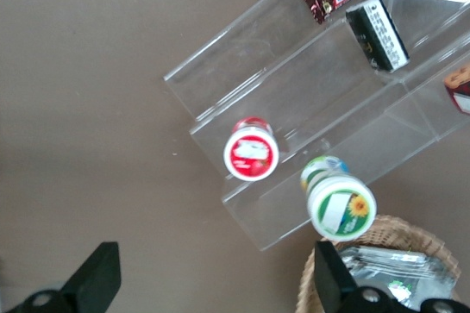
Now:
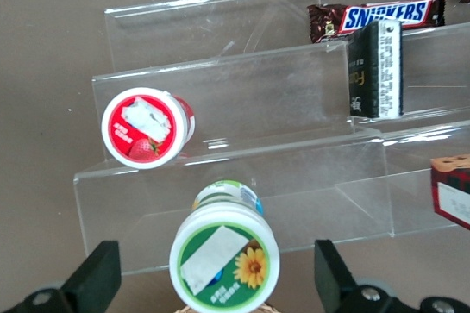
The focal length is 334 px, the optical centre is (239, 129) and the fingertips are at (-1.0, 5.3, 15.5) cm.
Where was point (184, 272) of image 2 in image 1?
[323, 225]
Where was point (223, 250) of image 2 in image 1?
[339, 205]
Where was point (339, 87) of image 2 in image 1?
[355, 50]
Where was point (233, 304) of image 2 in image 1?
[357, 229]
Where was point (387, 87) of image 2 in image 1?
[390, 46]
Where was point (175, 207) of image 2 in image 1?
[290, 188]
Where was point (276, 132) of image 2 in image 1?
[326, 105]
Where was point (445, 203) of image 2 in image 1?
[463, 106]
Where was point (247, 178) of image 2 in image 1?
[323, 147]
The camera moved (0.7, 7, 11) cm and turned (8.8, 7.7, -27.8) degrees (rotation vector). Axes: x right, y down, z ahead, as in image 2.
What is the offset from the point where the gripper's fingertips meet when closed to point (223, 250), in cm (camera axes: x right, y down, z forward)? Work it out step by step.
Same point in image 1: (339, 205)
Lens distortion: small
Without the rotation = (339, 205) rotated by (-8.8, -7.7, 27.8) degrees = (237, 286)
Shift in y = 286 - 250 = 36 px
Pixels from centre = 286 - 129 = 157 px
Depth = (focal length * move down - pixels from centre * move ahead) / shift = (334 * 7 - 157 * 11) / 36 = (2338 - 1727) / 36 = 611 / 36 = 17.0 cm
Right of the camera = (x - centre x) * depth / focal length = (223 - 239) * 17.0 / 334 = -0.8 cm
Down from the camera = (y - centre y) * depth / focal length = (250 - 129) * 17.0 / 334 = 6.2 cm
From the fingertips = (right, down, depth) - fingertips = (-0.8, 6.2, 17.0) - (-1.0, 5.3, 15.5) = (0.2, 0.9, 1.5) cm
Between the fingers? maybe
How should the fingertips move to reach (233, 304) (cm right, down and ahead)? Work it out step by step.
Same point in image 1: (357, 229)
Lens distortion: small, but the shift is too small to rely on once the turn is undone
Depth by eye ~ 16.3 cm
Right of the camera = (x - centre x) * depth / focal length = (233 - 239) * 16.3 / 334 = -0.3 cm
Down from the camera = (y - centre y) * depth / focal length = (304 - 129) * 16.3 / 334 = 8.5 cm
From the fingertips = (right, down, depth) - fingertips = (-0.3, 8.5, 16.3) - (-1.0, 5.3, 15.5) = (0.7, 3.2, 0.8) cm
Between the fingers? no
